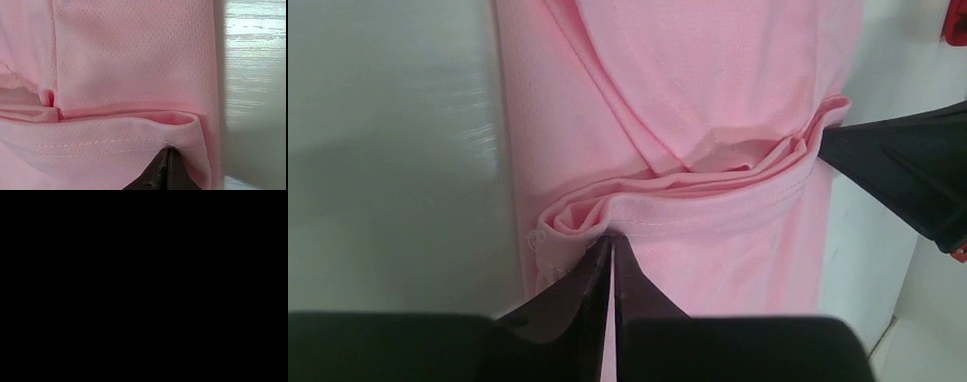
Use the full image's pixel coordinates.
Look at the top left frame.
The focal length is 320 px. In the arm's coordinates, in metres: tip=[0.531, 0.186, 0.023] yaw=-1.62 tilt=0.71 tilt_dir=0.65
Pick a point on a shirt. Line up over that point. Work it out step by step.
Shirt: at (125, 18)
Where the gripper would land: (172, 154)
Offset right in the picture ≈ -0.017 m
Offset up in the picture ≈ 0.061 m
Picture right, in the arm's axes = (cos(yaw), sin(yaw)) = (cos(-1.62), sin(-1.62)) = (-0.049, -0.999)
Picture up, in the arm's axes = (-sin(yaw), cos(yaw)) = (0.999, -0.049)
Move = offset right × picture right + offset up × picture up = -0.017 × (-0.049, -0.999) + 0.061 × (0.999, -0.049) = (0.062, 0.014) m
Goal = tip + move = (0.531, 0.186) + (0.062, 0.014) = (0.593, 0.200) m
Distance to move = √(0.062² + 0.014²) = 0.064 m
Lined up already (within 0.02 m)? 0.064 ≥ 0.02, so no
